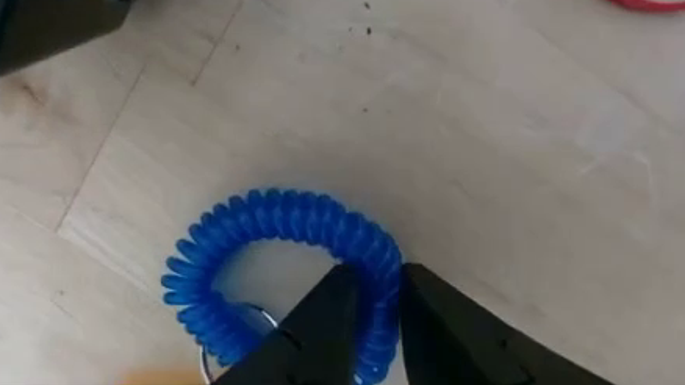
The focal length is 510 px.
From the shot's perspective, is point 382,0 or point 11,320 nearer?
point 382,0

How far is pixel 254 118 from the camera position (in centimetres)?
10.8

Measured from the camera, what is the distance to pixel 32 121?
112 mm

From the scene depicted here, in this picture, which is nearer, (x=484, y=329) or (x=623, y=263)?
(x=484, y=329)

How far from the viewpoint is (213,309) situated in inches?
4.21

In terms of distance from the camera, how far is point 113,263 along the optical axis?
0.119 metres

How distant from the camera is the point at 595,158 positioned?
0.105 metres

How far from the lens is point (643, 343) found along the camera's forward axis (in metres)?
0.114

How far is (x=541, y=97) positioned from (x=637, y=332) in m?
0.057

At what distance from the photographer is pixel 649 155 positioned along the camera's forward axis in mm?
104

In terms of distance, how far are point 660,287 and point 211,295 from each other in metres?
0.097

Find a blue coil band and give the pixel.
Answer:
[277, 282]

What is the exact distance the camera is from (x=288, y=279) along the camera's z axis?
0.115 metres

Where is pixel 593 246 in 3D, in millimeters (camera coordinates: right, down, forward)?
(53, 12, 109)

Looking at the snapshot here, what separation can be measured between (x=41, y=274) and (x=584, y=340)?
13.0 cm

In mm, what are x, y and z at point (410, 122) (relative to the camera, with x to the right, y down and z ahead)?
(14, -14, 106)

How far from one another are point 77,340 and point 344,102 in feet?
0.296
